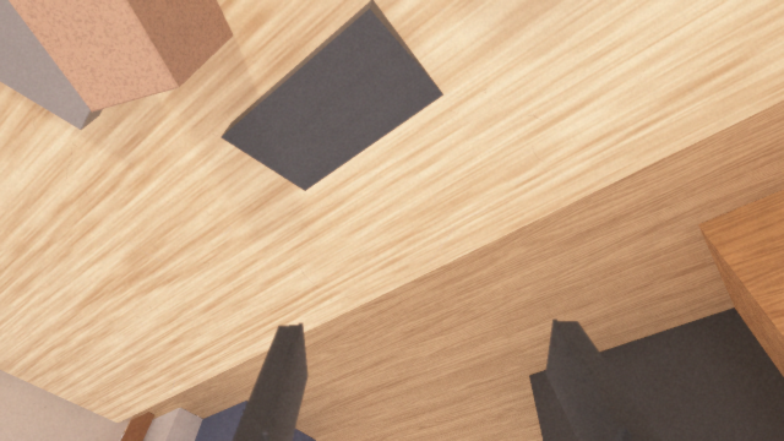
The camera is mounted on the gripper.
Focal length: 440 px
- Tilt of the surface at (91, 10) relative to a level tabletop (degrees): 0
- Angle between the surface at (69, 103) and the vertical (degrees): 90
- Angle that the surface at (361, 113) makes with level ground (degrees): 16
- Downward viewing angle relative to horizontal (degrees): 51
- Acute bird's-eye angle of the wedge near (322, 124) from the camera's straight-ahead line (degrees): 48
